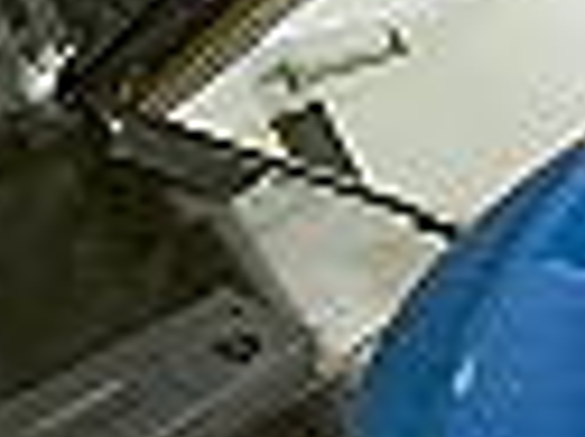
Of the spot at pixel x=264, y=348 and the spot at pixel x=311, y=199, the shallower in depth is the spot at pixel x=264, y=348.
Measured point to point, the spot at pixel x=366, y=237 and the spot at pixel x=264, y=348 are 18 centimeters apart.
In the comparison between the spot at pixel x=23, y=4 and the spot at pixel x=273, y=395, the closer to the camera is the spot at pixel x=273, y=395.
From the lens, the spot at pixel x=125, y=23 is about 80 centimeters away.
